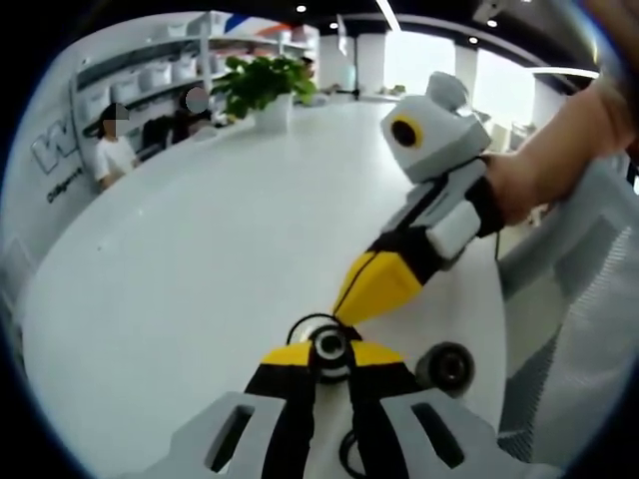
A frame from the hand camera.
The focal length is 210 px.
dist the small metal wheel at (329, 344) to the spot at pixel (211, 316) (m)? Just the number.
0.106

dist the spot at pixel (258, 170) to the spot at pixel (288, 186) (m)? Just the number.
0.108

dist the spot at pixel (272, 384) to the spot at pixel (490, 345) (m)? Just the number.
0.170

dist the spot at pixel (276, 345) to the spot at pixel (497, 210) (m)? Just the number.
0.195

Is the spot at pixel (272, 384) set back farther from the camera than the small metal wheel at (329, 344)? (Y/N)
N

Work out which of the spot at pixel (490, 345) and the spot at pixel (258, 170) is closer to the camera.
spot at pixel (490, 345)

